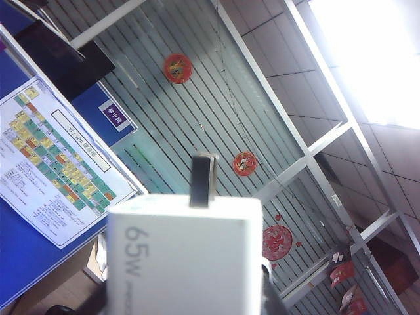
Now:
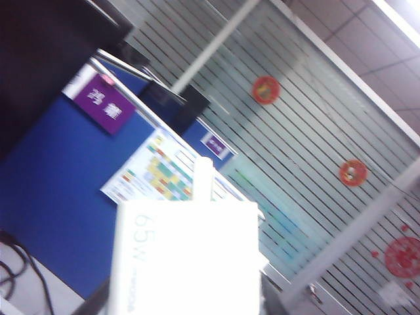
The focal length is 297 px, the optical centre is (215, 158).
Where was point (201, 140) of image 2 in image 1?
[100, 107]
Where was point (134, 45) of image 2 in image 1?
out of view
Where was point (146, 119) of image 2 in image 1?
[17, 63]
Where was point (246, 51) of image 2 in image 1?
[163, 23]
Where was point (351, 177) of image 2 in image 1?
[242, 167]
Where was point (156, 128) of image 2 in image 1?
[30, 77]
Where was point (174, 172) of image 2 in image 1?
[47, 134]
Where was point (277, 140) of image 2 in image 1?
[181, 122]
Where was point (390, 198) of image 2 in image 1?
[271, 190]
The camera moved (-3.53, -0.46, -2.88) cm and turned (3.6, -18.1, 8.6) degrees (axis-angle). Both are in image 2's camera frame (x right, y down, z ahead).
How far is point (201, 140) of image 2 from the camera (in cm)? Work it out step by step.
In image 1: (100, 107)
Lens distortion: small
Without the rotation = (100, 107) rotated by (-3.6, 18.1, -8.6) degrees = (195, 139)
Parallax in x = 195 - 201 = -6 px, too small to triangulate
Depth: about 181.9 cm
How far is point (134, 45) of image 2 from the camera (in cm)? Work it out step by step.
In image 1: out of view, so can't triangulate
Depth: about 193.1 cm
